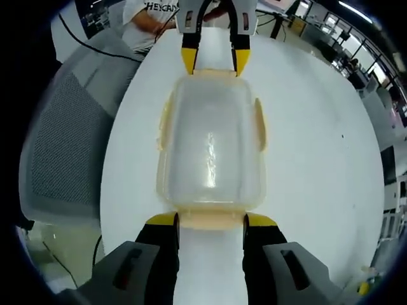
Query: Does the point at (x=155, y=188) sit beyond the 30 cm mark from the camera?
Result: Nope
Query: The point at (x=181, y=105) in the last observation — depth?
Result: About 20.3 cm.
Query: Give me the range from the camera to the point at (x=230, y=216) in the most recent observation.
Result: About 11.1 cm from the camera.
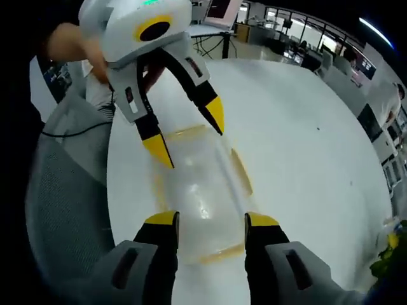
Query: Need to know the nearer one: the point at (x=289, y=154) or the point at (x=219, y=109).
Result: The closer one is the point at (x=219, y=109).
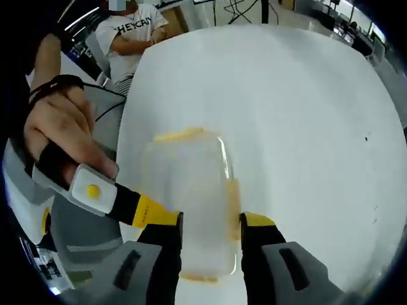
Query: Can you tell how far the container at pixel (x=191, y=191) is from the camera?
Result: Around 20.4 cm.
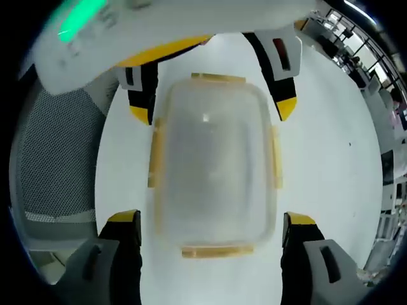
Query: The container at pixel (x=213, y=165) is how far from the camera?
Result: Estimated at 18.3 cm.
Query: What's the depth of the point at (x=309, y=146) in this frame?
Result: I'd say 20.3 cm.
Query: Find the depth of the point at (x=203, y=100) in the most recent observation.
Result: That's 20.5 cm.
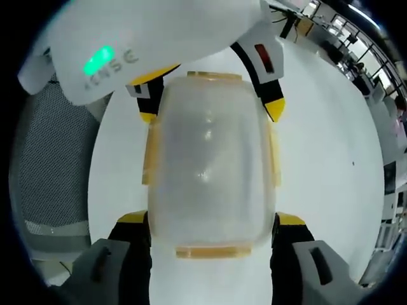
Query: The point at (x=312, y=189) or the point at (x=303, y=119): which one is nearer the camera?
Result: The point at (x=312, y=189) is the nearer one.
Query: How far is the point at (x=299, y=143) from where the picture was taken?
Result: Roughly 19.8 cm from the viewpoint.
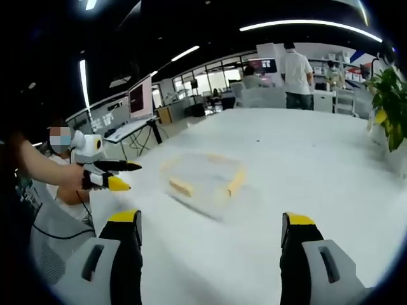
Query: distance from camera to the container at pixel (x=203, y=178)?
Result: Maybe 36.3 cm.
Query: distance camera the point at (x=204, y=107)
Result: Maybe 495.2 cm.
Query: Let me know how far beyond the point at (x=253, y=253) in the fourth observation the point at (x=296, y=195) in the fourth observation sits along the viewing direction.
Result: Approximately 2.4 cm.
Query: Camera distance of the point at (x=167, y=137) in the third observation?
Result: About 23.7 cm.
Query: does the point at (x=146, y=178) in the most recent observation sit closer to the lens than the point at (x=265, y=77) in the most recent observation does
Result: Yep
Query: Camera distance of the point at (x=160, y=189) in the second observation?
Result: 22.7 cm or so.
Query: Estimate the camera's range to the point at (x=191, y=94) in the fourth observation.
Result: I'd estimate 20.6 cm.
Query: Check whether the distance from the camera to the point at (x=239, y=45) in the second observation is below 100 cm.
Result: Nope
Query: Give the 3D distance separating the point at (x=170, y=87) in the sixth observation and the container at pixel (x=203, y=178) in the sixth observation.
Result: roughly 621.8 cm
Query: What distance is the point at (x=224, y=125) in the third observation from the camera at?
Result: Roughly 21.8 cm from the viewpoint.
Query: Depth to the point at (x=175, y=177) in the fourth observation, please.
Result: Somewhere near 17.6 cm.
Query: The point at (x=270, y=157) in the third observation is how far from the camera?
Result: It's 19.1 cm away.
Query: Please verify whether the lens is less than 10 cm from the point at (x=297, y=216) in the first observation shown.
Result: Nope
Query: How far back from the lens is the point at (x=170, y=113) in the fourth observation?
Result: 19.6 cm from the camera.
